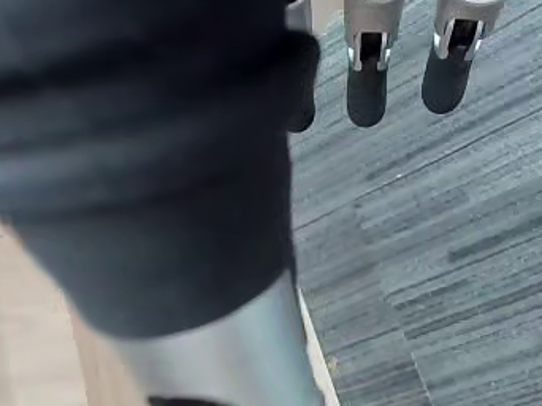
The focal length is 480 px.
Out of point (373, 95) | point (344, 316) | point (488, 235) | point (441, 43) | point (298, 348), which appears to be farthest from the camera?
point (344, 316)

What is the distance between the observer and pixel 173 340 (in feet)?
0.188

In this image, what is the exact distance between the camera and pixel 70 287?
5.9cm

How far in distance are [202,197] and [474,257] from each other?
1.842 feet

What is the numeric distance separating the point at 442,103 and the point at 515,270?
414 mm

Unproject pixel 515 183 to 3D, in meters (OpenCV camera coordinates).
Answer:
(0.284, -0.024, 0.541)

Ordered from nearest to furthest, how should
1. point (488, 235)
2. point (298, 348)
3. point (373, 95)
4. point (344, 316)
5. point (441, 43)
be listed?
1. point (298, 348)
2. point (441, 43)
3. point (373, 95)
4. point (488, 235)
5. point (344, 316)

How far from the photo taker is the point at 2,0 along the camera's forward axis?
0.136ft

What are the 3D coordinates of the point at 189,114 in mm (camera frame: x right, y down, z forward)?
(-8, -8, 48)

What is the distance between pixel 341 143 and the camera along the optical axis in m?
0.658

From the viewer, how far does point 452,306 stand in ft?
1.824

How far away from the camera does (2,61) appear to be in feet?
0.145

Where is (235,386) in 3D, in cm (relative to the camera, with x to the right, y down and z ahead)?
(-0.5, 2.4, 6.2)

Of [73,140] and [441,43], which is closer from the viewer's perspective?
[73,140]

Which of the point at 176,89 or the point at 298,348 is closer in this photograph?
the point at 176,89

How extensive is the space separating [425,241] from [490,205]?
8.7cm

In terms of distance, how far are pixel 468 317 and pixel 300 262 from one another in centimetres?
23.2

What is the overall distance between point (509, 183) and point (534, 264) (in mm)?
97

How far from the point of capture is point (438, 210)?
580mm

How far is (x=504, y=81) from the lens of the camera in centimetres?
56.4

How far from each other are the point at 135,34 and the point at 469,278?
57.4 cm

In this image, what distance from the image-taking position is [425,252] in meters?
0.581

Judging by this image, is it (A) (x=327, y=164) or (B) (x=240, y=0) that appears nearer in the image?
(B) (x=240, y=0)
